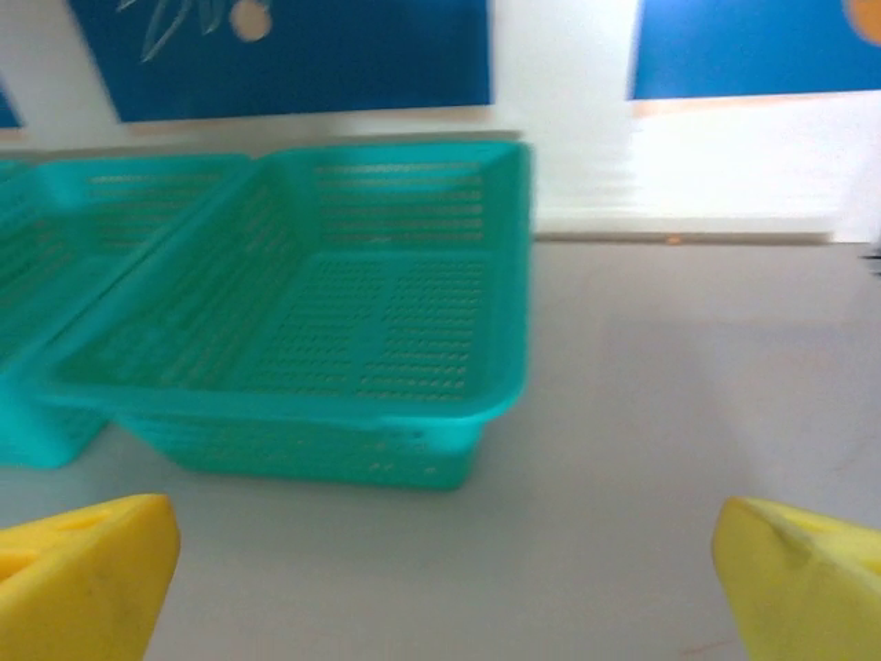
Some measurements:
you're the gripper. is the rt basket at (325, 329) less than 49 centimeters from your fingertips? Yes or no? yes
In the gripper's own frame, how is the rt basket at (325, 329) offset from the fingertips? 10.0 centimeters to the left, then 13.5 centimeters down, then 34.2 centimeters forward
